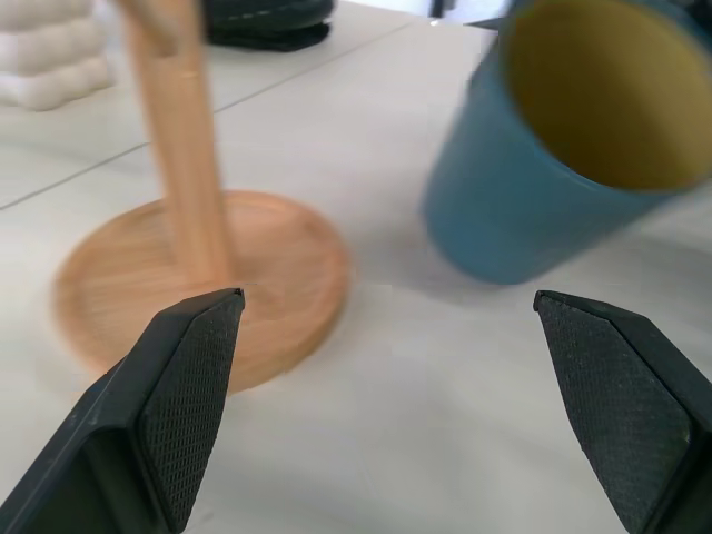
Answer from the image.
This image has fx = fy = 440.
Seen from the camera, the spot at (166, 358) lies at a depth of 0.066 m.
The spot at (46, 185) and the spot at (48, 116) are 0.115 m apart.
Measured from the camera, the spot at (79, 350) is 0.176 m away.
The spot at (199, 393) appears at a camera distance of 0.076 m.
